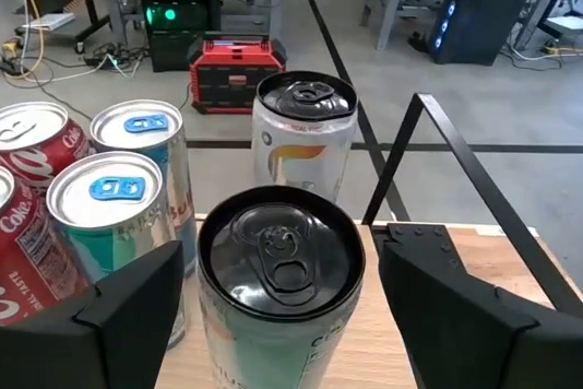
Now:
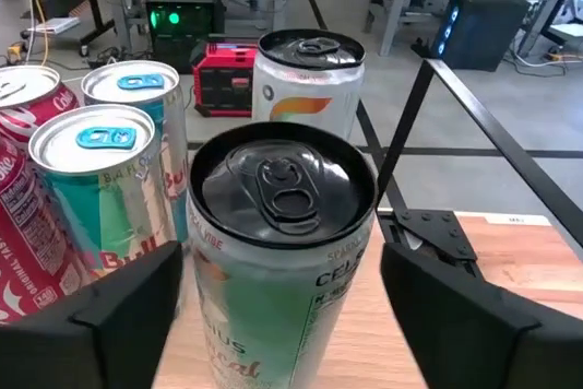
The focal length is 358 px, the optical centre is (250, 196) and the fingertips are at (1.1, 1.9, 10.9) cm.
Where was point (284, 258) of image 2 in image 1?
[282, 329]
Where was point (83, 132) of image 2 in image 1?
[96, 183]
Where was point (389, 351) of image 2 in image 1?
[381, 368]
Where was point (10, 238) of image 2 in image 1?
[27, 276]
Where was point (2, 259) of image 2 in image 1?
[21, 295]
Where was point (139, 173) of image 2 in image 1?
[148, 221]
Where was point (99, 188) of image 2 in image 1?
[113, 239]
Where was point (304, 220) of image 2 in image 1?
[300, 290]
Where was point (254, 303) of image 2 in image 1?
[256, 358]
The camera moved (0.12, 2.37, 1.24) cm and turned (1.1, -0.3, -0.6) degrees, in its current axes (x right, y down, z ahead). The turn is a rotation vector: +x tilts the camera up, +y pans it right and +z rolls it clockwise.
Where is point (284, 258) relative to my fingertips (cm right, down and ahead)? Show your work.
In image 1: (282, 329)
Lens distortion: small
Without the rotation = (282, 329) rotated by (-1.1, 0.3, 0.6) degrees = (283, 337)
Parallax in y = 337 - 258 = 79 px
Pixels from centre = 337 - 196 = 141 px
Depth = (focal length * move down - pixels from centre * move ahead) / parallax = (358 * 2.37 - 141 * 1.24) / 79 = (848.46 - 174.84) / 79 = 673.62 / 79 = 8.5 cm
Right of the camera = (x - centre x) * depth / focal length = (284 - 250) * 8.5 / 358 = 0.8 cm
Down from the camera = (y - centre y) * depth / focal length = (258 - 196) * 8.5 / 358 = 1.5 cm
From the fingertips = (right, down, depth) - fingertips = (0.8, 1.5, 8.5) - (1.1, 1.9, 10.9) = (-0.3, -0.4, -2.4) cm
Between the fingers? maybe
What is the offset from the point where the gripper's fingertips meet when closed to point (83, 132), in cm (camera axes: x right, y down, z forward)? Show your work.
In image 1: (96, 183)
Lens distortion: small
Without the rotation = (96, 183) rotated by (-1.1, 0.3, 0.6) degrees = (98, 188)
Parallax in y = 188 - 132 = 56 px
Pixels from centre = 188 - 196 = -8 px
Depth = (focal length * move down - pixels from centre * move ahead) / parallax = (358 * 2.37 - (-8) * 1.24) / 56 = (848.46 - (-9.92)) / 56 = 858.38 / 56 = 15.3 cm
Right of the camera = (x - centre x) * depth / focal length = (83 - 250) * 15.3 / 358 = -7.1 cm
Down from the camera = (y - centre y) * depth / focal length = (132 - 196) * 15.3 / 358 = -2.7 cm
From the fingertips = (right, down, depth) - fingertips = (-7.1, -2.7, 15.3) - (1.1, 1.9, 10.9) = (-8.2, -4.6, 4.4) cm
Between the fingers? no
